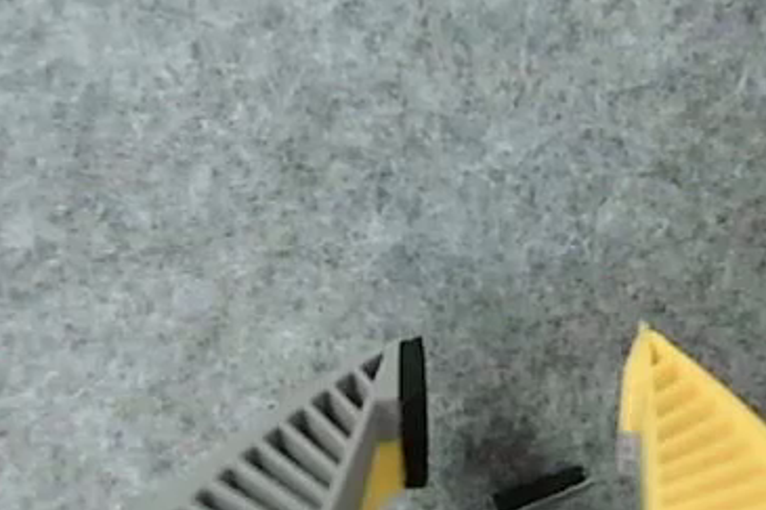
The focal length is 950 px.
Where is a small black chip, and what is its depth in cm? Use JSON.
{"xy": [540, 494], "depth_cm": 13.0}
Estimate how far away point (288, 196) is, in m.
0.138
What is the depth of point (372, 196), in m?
0.138
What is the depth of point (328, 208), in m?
0.138
